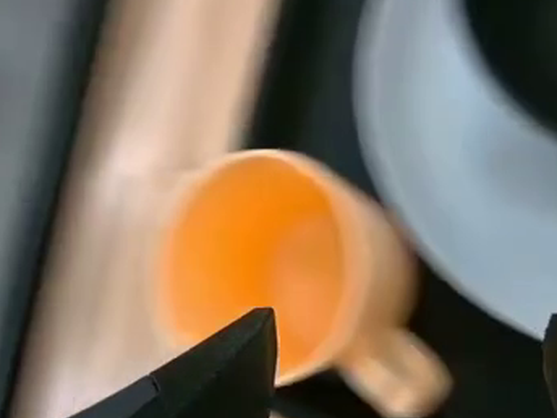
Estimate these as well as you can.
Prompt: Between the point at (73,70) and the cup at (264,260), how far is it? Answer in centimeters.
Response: 21.2 cm

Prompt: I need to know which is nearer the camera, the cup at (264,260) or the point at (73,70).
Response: the cup at (264,260)

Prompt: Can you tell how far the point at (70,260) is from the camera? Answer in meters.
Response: 0.373 m

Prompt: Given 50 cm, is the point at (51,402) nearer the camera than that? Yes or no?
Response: yes

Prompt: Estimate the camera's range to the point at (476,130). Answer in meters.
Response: 0.240 m

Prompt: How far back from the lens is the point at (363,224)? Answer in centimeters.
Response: 18.7 cm

